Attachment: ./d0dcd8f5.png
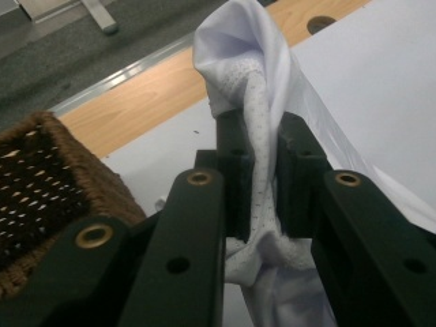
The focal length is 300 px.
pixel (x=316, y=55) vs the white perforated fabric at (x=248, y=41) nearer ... The white perforated fabric at (x=248, y=41).
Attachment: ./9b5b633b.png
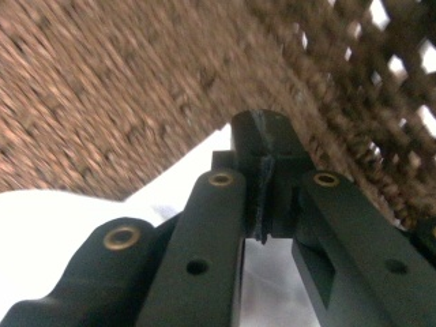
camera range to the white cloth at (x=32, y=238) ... 0.110 m.
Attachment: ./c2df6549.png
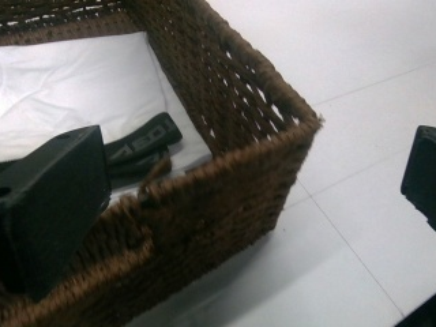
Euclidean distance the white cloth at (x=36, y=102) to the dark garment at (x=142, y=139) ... 0.113 m.
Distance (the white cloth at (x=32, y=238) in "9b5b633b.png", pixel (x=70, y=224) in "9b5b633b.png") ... 0.014 m.
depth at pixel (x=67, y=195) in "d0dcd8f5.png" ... 0.279 m.
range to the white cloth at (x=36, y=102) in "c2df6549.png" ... 0.281 m.
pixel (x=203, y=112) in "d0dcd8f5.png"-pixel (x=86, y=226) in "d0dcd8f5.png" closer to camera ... Pixel (x=86, y=226) in "d0dcd8f5.png".
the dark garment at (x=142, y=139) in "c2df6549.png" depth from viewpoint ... 0.253 m.
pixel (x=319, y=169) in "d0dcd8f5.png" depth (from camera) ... 0.082 m.
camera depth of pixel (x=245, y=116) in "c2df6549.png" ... 0.193 m.
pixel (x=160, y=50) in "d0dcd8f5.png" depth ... 1.270 m.
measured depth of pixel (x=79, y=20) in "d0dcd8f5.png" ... 1.375 m.
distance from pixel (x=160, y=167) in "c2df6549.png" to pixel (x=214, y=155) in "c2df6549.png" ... 0.053 m.
